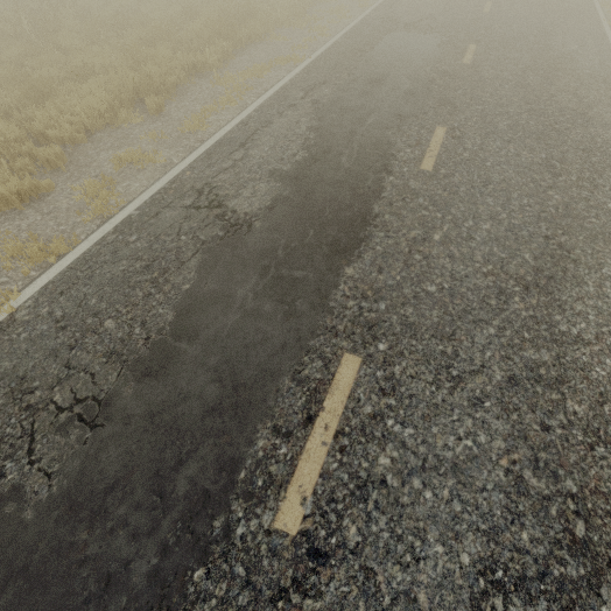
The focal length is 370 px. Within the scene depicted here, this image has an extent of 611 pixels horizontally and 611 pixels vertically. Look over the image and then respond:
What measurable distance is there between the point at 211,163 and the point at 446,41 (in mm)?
7811

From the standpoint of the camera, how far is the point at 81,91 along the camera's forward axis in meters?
7.48

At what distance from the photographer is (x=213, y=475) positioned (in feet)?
9.64

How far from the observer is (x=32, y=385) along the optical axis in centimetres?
356

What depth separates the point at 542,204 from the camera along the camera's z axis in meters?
4.91

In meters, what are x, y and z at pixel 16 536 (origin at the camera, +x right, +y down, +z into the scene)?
(-1.97, 1.58, 2.79)

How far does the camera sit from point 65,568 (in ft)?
8.67

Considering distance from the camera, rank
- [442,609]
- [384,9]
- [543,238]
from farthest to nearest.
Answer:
[384,9], [543,238], [442,609]

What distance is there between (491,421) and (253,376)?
2.09 m

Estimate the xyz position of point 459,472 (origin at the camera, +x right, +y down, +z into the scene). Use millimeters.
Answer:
(1197, 1280, 2847)

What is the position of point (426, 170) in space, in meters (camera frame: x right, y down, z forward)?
(1.84, -2.05, 5.45)

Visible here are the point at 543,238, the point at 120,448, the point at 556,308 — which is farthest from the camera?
the point at 543,238

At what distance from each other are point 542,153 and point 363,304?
14.8ft

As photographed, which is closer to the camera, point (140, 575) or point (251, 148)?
point (140, 575)

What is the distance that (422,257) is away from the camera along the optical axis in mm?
4306

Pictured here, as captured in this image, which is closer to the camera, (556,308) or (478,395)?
(478,395)

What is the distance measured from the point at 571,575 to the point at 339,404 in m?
1.92

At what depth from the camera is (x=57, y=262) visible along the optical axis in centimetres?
466

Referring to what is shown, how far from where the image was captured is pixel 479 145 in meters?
5.91

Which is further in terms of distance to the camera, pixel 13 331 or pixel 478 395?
pixel 13 331

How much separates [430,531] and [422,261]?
2698 mm

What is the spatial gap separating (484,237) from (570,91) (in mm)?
5731

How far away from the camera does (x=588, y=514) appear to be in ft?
8.69
